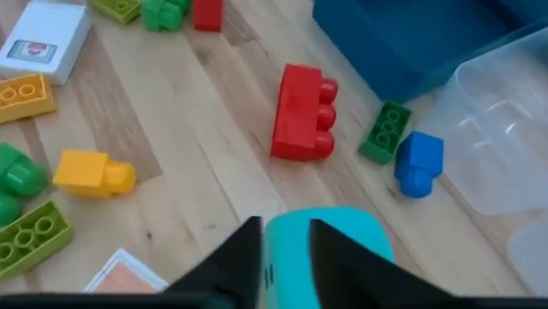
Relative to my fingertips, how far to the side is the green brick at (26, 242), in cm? 19.3 cm left.
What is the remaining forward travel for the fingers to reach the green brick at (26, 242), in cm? Roughly 11.8 cm.
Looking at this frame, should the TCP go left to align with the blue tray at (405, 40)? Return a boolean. False
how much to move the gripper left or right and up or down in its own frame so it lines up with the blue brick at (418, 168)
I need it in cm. 14.0 cm right; 4.1 cm down.
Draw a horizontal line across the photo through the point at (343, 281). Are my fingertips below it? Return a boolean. False.
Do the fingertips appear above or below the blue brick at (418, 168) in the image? Below.
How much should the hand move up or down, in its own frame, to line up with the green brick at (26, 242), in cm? 8.0 cm down.
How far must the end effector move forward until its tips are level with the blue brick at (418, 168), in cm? Roughly 18.3 cm.
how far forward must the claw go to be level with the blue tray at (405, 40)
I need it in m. Roughly 0.346 m.
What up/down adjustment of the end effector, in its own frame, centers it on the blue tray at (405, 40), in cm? 7.7 cm up.
